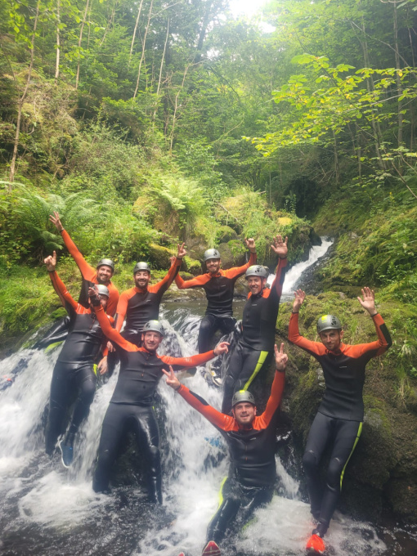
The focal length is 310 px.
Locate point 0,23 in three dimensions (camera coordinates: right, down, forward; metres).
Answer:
(-6.36, -7.78, 9.23)

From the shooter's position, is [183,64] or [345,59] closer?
[345,59]

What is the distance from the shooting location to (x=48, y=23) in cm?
1293

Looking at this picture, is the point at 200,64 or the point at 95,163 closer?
the point at 95,163

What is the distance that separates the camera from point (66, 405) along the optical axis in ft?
16.1

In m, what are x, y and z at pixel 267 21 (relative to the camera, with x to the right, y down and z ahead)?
(3.29, -14.21, 16.71)

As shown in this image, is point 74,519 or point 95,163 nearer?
point 74,519

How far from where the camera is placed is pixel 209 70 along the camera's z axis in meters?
20.2

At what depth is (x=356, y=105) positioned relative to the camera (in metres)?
5.81

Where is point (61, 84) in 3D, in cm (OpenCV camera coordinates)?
(-595, -785, 1230)

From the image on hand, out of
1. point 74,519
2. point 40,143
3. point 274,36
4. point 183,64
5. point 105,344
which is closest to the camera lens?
point 74,519

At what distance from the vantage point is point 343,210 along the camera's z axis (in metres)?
13.7

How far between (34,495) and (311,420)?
12.5 ft

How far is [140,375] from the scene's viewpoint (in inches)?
175

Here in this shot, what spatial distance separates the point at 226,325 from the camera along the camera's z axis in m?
5.82

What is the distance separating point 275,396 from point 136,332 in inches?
101

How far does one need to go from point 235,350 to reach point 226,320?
866mm

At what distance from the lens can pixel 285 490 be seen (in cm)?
430

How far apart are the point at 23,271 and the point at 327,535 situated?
8298 millimetres

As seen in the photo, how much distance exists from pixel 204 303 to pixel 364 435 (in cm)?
551

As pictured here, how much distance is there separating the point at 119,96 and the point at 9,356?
546 inches

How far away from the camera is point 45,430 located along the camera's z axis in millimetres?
4889

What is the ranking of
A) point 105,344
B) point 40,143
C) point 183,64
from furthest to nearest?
point 183,64
point 40,143
point 105,344
